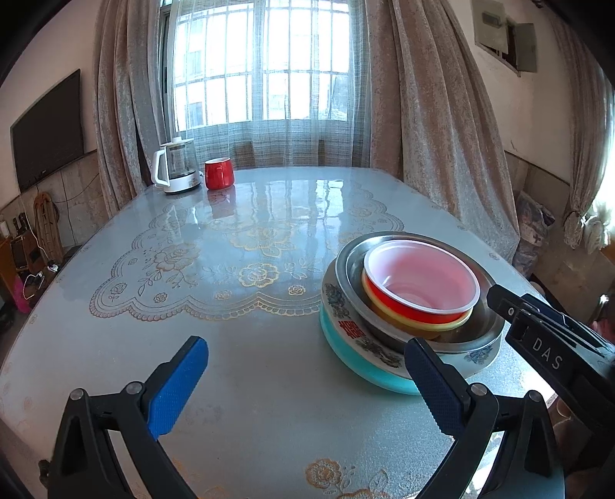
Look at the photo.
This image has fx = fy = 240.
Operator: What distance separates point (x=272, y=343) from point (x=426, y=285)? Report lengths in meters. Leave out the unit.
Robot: 0.18
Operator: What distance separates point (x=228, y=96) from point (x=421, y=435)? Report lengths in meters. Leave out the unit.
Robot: 1.43
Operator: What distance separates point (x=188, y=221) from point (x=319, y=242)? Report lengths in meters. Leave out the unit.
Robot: 0.30
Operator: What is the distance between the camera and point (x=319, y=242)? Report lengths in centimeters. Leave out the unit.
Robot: 40
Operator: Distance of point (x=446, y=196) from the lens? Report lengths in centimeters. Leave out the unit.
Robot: 90
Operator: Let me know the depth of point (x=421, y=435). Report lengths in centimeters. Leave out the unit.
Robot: 14
